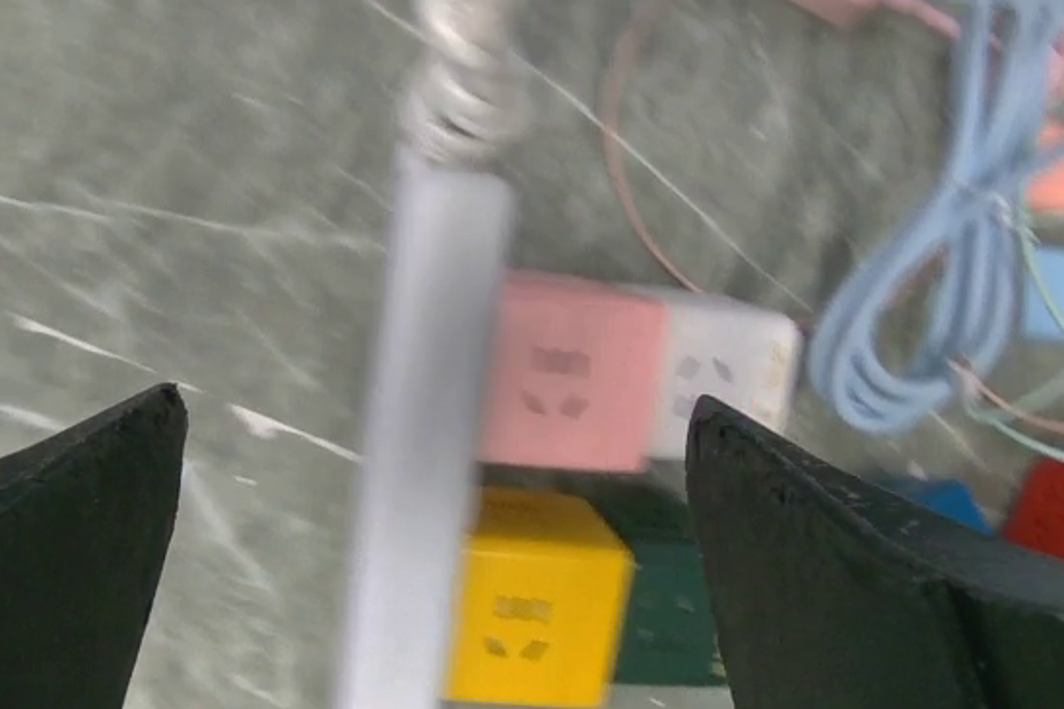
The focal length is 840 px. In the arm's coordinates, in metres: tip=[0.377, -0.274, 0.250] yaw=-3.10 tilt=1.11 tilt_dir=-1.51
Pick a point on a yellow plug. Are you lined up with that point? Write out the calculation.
Yellow plug: at (542, 558)
Spot straight below the gripper: (465, 445)
Gap right in the picture ~ 0.024 m
Gap up in the picture ~ -0.034 m
Picture right, in the arm's axes = (cos(yaw), sin(yaw)) = (cos(-3.10), sin(-3.10)) = (-0.999, -0.042)
Picture up, in the arm's axes = (-sin(yaw), cos(yaw)) = (0.042, -0.999)
Move = gap right * picture right + gap up * picture up = 0.024 * (-0.999, -0.042) + (-0.034) * (0.042, -0.999) = (-0.025, 0.033) m
New position = tip + move = (0.377, -0.274) + (-0.025, 0.033) = (0.352, -0.241) m
Length of the move = sqrt((-0.025)**2 + 0.033**2) = 0.041 m
Lined up (within 0.02 m)? 0.041 >= 0.02, so no
